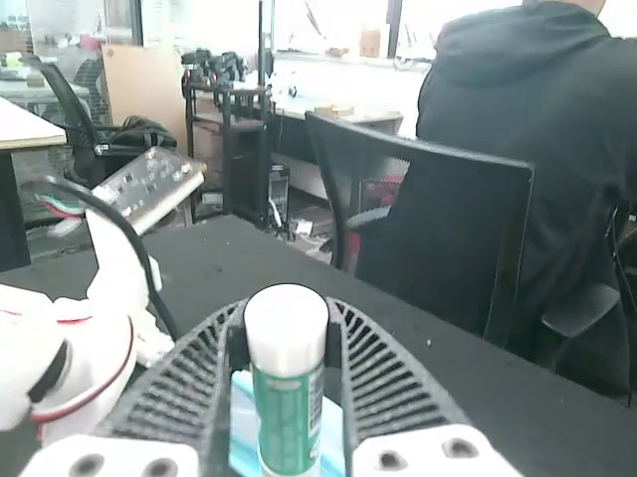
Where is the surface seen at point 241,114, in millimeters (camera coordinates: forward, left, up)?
(2345, 371, 622)

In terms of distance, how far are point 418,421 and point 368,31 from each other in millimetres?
2746

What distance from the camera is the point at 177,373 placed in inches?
3.79

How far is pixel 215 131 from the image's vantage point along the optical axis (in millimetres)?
2297

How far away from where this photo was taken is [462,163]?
2.079 feet

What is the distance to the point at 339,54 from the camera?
2.623 m

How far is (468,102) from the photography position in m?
0.733

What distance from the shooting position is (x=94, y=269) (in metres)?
0.592

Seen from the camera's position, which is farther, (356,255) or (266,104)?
(266,104)

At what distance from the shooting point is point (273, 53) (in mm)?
2834

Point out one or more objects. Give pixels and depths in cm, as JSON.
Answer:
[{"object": "glue stick", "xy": [287, 367], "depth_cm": 11.9}]

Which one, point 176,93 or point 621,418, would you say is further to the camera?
point 176,93

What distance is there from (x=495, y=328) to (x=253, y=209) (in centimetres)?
172.9

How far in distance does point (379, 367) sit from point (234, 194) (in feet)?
7.574

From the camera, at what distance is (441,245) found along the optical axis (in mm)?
730

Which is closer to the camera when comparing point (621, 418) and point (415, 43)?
point (621, 418)

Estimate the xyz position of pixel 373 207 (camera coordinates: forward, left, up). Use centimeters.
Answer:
(81.2, -11.0, 4.9)

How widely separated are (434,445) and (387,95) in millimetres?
2572
